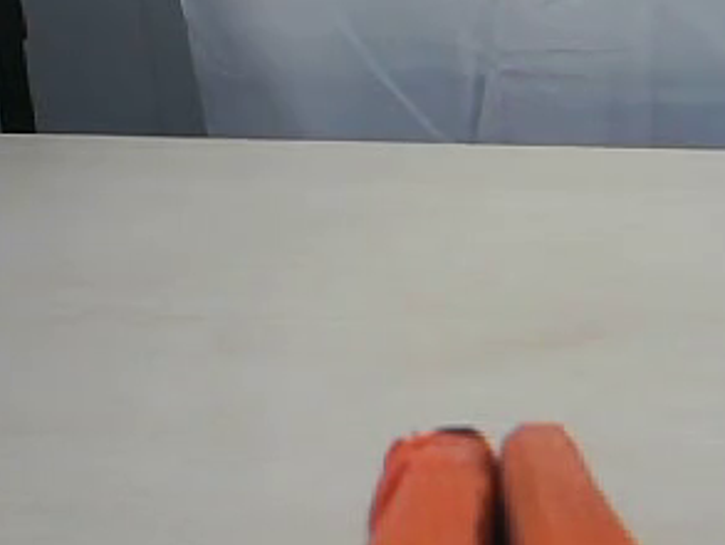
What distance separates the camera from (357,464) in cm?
44.8

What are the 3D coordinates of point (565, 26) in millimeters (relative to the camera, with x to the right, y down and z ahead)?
(124, -150, 729)

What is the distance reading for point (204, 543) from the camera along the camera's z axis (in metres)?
0.421

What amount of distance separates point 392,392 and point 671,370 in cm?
11.3

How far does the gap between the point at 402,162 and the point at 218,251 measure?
131 mm

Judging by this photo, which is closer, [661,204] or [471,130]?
[661,204]

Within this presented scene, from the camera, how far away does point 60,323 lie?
551mm

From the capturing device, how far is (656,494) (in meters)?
0.422

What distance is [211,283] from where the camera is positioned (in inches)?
22.50

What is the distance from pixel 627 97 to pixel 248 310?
0.317 m

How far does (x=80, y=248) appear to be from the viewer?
61.0 cm

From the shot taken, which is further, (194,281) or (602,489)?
(194,281)

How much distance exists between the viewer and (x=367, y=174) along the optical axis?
2.175 feet

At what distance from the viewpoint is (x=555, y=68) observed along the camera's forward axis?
74.5 cm

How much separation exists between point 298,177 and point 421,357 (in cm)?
19.2

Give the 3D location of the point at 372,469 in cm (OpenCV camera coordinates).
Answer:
(0.4, 7.1, 44.6)

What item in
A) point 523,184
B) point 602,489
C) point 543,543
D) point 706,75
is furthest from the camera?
point 706,75

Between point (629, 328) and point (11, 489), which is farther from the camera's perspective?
point (629, 328)

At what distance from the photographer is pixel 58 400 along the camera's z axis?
0.500 metres

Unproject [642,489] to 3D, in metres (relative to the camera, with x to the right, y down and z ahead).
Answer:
(0.098, 0.076, 0.425)

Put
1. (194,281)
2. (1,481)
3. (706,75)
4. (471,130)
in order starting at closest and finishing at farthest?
(1,481) → (194,281) → (706,75) → (471,130)

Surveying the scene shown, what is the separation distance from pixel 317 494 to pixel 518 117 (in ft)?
1.284

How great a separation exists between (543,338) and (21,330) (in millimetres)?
225
